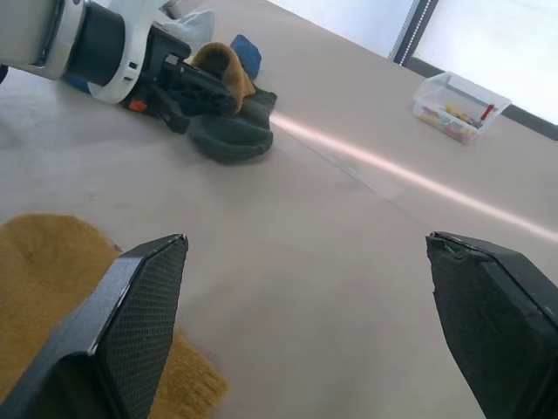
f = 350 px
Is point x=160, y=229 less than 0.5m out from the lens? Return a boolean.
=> true
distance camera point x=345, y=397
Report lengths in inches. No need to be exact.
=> Its depth is about 7in.
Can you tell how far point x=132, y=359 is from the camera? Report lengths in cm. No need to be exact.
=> Maybe 6cm.
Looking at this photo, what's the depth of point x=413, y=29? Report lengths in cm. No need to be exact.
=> About 73cm.
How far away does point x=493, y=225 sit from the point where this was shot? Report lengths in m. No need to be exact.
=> It's roughly 0.32m from the lens.
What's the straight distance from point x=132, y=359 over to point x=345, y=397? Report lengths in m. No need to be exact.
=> The distance is about 0.14m.
